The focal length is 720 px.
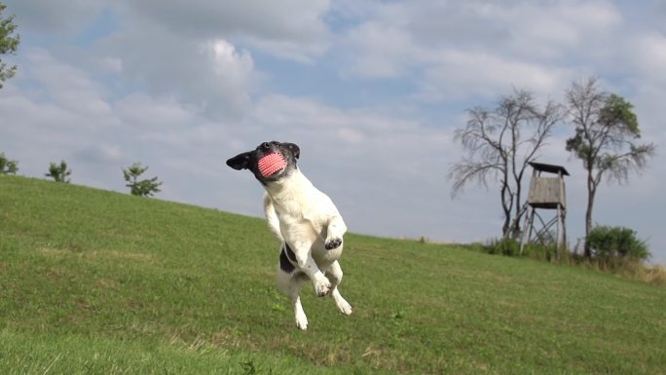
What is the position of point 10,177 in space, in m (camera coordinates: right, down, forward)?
(-11.81, -0.36, 26.47)

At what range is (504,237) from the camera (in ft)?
121

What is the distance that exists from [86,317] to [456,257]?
61.1 ft

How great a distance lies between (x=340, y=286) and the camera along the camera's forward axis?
1683 centimetres

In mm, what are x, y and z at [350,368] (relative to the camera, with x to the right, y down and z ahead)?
(227, 2411, 9633)

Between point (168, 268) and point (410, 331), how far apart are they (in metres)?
5.72

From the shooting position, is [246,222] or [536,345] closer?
[536,345]

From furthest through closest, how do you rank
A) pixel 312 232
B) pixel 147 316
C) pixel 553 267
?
pixel 553 267, pixel 147 316, pixel 312 232

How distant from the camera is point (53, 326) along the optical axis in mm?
9953

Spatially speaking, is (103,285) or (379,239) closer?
(103,285)

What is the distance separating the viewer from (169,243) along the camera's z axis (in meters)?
19.0

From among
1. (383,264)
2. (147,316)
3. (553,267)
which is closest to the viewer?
(147,316)

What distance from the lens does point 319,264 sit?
3068 mm

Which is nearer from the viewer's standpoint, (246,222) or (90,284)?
(90,284)

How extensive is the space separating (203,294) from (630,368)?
792 centimetres

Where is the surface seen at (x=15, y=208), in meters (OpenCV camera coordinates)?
(-8.79, 0.59, 20.02)

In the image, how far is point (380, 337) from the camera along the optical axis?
39.5 feet

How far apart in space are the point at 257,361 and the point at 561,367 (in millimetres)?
6913

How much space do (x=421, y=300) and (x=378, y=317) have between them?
3.08 m

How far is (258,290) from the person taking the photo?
14.4 meters

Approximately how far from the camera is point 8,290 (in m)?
11.7

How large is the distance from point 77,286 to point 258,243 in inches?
365

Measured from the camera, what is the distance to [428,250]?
2786 cm
